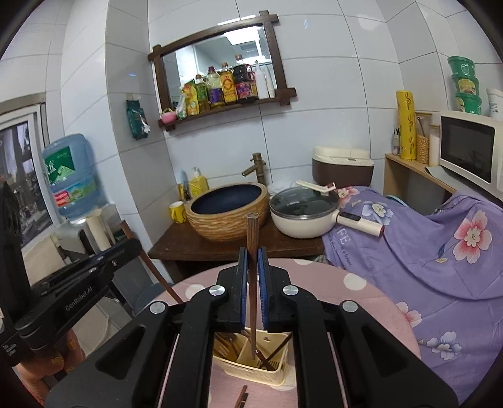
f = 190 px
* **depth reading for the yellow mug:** 103 cm
